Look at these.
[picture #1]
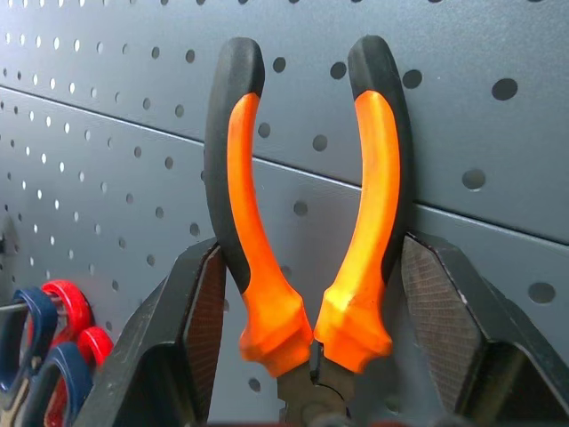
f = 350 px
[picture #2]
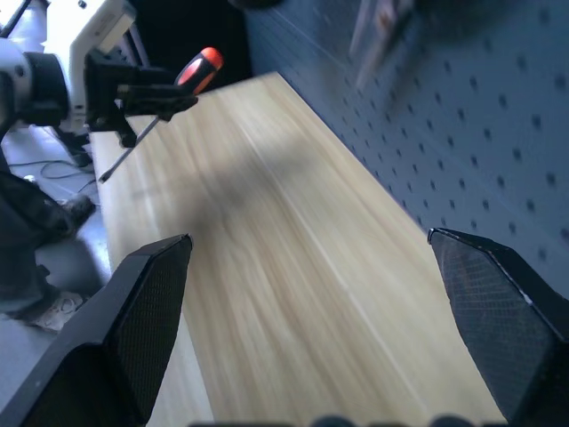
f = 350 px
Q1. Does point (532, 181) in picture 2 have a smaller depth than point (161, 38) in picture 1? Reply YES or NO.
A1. NO

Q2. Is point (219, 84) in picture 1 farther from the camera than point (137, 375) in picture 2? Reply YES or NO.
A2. YES

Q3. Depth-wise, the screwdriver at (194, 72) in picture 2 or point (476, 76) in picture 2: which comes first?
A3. point (476, 76) in picture 2

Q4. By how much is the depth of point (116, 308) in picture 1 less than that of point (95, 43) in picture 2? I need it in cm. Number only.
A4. 5.7

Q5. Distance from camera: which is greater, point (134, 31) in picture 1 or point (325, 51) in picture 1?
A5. point (134, 31) in picture 1

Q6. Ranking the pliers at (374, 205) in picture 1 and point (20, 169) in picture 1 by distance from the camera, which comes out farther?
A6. point (20, 169) in picture 1

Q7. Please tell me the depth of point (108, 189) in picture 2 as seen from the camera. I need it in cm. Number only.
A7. 39.9

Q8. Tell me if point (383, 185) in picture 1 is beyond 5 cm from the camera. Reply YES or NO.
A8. YES

